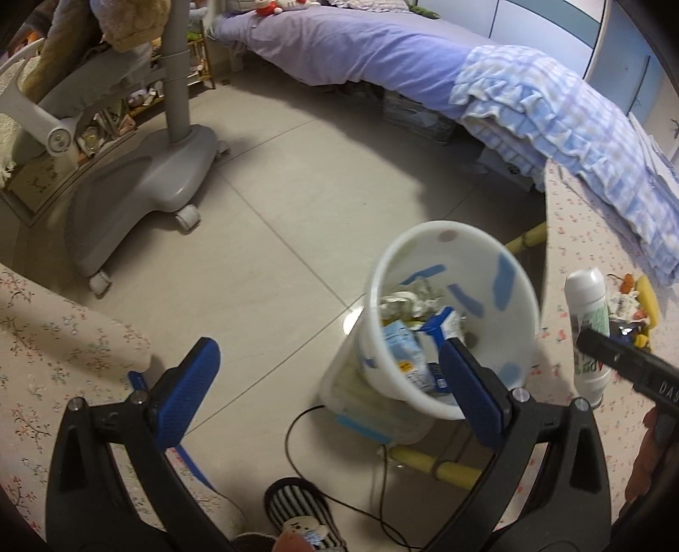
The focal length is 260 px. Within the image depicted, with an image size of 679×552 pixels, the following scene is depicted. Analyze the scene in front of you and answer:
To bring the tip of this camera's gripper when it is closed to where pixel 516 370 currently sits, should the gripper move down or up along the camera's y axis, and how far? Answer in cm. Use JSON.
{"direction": "down", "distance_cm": 6.3}

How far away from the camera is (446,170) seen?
0.743 m

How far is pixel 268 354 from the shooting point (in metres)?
0.471

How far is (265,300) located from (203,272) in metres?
0.170

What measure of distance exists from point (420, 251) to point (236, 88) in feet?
4.322

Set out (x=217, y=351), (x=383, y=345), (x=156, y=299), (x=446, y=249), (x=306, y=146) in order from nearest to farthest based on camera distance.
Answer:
1. (x=217, y=351)
2. (x=383, y=345)
3. (x=446, y=249)
4. (x=156, y=299)
5. (x=306, y=146)

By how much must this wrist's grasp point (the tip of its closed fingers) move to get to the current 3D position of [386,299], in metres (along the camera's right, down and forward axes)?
(0.063, 0.001, 0.152)

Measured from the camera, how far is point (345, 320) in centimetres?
50.9

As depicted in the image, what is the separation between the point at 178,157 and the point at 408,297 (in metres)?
0.674

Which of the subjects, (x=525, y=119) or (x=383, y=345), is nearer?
(x=383, y=345)

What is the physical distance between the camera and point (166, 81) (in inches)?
17.63

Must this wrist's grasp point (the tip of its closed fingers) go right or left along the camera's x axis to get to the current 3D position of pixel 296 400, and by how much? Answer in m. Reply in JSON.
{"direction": "left", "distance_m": 0.059}

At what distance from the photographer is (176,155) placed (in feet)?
1.913

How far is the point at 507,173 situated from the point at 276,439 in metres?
1.045

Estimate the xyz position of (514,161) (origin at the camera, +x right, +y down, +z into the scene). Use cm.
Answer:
(43.3, -24.7, 46.0)

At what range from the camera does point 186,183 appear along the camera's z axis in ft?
1.862

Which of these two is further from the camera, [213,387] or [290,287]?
[290,287]

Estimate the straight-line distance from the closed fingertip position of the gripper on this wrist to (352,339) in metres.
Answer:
0.242

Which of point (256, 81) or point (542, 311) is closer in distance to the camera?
point (542, 311)

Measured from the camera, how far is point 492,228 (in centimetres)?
63.9

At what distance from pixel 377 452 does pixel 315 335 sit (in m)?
0.258

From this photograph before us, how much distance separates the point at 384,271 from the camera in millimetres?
210

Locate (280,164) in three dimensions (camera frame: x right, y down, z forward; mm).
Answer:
(-145, -305, 725)

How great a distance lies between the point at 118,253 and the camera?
1.858 ft

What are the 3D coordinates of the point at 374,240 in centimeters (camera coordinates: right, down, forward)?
(10.6, -6.2, 60.2)

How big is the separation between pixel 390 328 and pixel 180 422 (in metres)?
0.247

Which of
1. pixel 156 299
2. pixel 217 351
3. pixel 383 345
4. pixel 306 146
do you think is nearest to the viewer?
pixel 217 351
